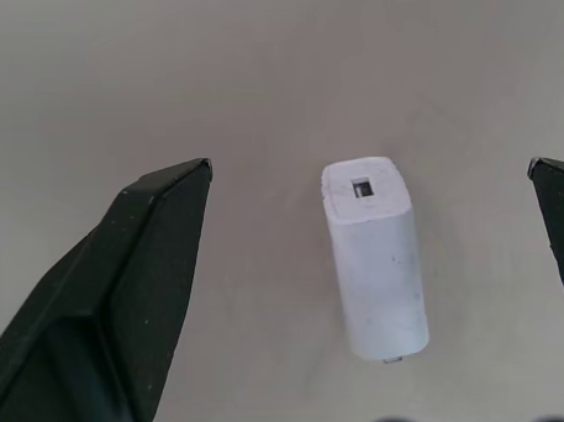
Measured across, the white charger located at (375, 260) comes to 0.022 meters.
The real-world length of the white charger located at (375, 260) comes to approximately 0.056 meters.
